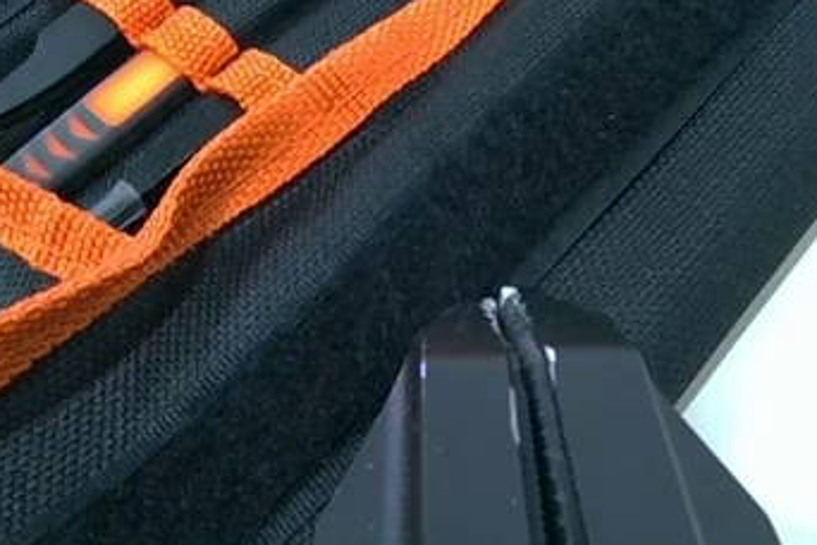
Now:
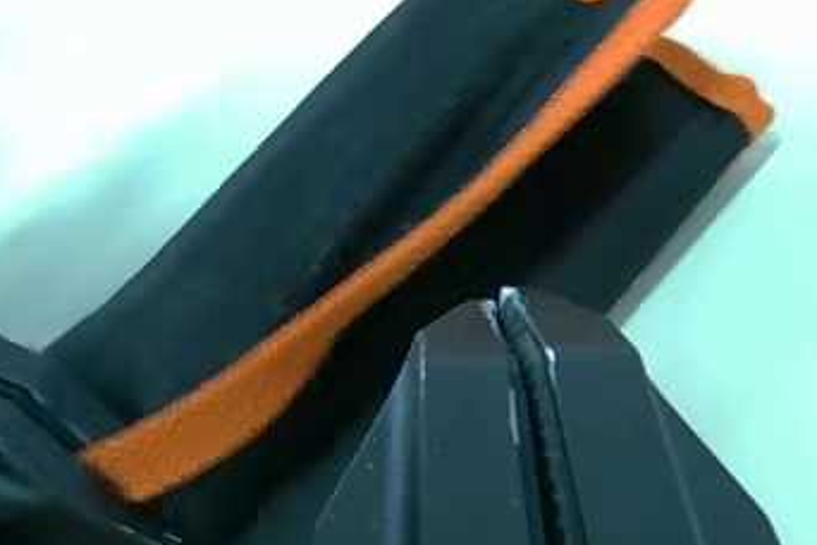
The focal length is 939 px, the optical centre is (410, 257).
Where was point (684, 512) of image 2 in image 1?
on the gripper
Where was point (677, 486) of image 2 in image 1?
on the gripper
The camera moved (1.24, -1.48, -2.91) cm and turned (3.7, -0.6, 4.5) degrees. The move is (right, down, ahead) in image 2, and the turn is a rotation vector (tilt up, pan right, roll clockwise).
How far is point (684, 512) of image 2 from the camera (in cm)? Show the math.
Same point in image 1: it moves with the camera, so can't triangulate
Estimated depth ≈ 6.3 cm
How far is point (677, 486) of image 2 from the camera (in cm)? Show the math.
Same point in image 1: it moves with the camera, so can't triangulate
Estimated depth ≈ 6.5 cm
